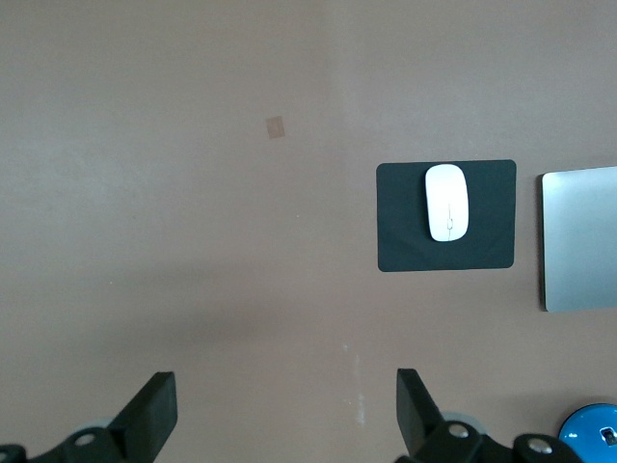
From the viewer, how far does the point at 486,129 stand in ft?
1.761

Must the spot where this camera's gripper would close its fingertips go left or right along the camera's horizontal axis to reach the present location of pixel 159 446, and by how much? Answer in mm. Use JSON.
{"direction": "left", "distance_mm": 44}

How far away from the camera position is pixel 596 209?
0.546m

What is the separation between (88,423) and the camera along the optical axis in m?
0.602

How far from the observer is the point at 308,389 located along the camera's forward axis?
0.591 meters

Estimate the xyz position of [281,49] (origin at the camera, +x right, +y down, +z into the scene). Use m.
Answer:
(-0.043, -0.263, 0.525)

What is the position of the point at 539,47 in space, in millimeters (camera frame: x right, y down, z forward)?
(321, -264, 521)

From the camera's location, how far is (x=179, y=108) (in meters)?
0.538

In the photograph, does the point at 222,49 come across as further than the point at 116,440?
Yes

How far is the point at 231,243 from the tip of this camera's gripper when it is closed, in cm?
41.6

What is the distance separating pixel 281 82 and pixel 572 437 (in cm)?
69.4

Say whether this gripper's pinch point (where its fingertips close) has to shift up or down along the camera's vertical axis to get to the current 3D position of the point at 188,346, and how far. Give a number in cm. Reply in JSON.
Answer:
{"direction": "down", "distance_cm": 11.2}

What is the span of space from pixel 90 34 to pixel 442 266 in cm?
61.1

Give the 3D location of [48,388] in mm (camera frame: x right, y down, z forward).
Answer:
(-424, 246, 597)

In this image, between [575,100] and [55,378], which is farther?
[55,378]

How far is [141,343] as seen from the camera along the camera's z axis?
1.920 feet

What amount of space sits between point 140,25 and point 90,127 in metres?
0.162

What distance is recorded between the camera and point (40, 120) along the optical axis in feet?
1.775

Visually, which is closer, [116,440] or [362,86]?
[116,440]

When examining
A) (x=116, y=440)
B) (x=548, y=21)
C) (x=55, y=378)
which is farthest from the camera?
(x=55, y=378)

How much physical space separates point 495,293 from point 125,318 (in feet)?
1.878

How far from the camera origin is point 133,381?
593 mm

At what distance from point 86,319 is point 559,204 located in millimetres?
741

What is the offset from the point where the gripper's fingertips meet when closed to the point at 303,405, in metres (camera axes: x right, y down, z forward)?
(-0.003, 0.209, 0.431)

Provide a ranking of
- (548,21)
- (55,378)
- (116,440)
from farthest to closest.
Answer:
(55,378), (548,21), (116,440)

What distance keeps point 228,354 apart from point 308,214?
25.3 centimetres

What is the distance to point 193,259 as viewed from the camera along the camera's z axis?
0.566m
